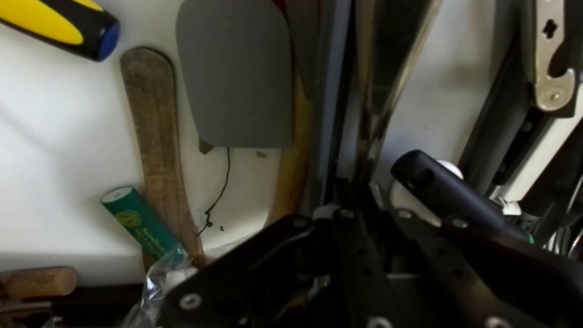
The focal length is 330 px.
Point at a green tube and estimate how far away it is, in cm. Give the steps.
Pixel: (124, 203)
Edges: (113, 191), (170, 251)
Span in the image = sqrt((170 - 113)^2 + (251 - 191)^2) = 83 px
True span: about 5.6 cm
Distance from the camera = focal length * true span / span in the image = 330 * 5.6 / 83 = 22.3 cm
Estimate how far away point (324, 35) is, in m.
0.123
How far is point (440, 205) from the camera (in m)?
0.194
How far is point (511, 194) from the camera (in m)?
0.224
